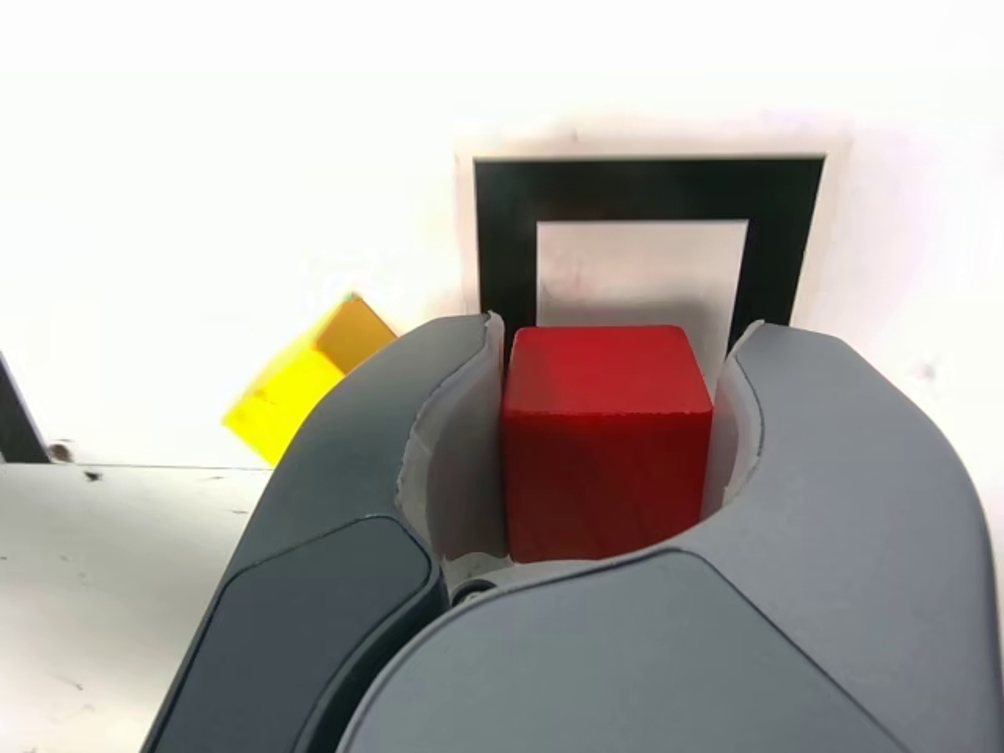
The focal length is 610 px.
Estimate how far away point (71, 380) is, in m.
0.22
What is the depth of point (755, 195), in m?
0.17
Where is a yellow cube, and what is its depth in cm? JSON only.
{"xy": [301, 375], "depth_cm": 16.4}
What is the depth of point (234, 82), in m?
0.17
